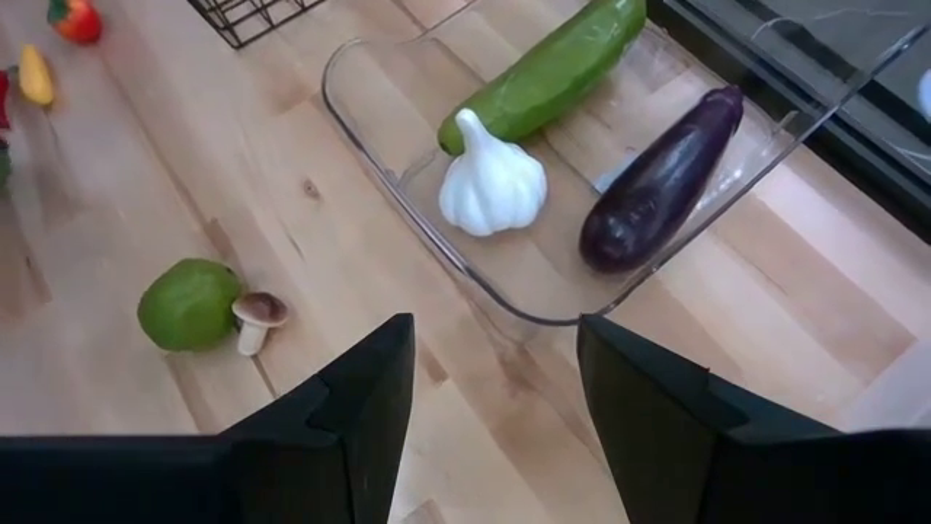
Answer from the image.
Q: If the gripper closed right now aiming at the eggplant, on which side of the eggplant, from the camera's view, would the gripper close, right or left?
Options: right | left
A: left
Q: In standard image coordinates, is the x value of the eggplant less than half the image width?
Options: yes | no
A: no
